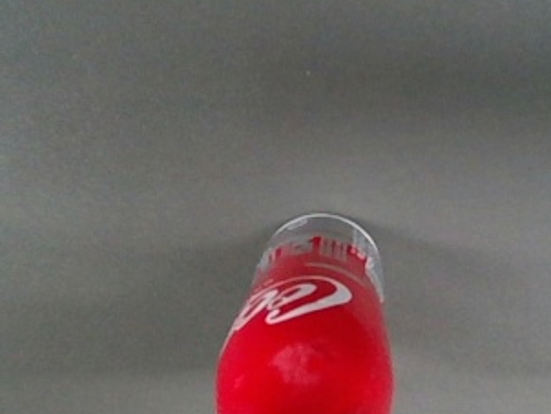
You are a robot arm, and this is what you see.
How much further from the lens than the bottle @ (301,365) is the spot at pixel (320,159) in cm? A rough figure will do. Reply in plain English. My estimate is 12 cm.
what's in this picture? a red coke bottle with white lettering and a clear end, seen against a plain grey surface.
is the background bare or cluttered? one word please bare
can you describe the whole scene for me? there's a single red coke bottle at the bottom of the view, partly cut off by the edge of the picture. it has white lettering and a see-through end. everything around it is plain grey with some soft shadows.
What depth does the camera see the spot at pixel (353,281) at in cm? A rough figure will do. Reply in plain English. About 21 cm.
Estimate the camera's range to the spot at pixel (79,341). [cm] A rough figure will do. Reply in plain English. 32 cm.
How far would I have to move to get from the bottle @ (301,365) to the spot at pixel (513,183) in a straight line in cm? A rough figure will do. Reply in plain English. 16 cm
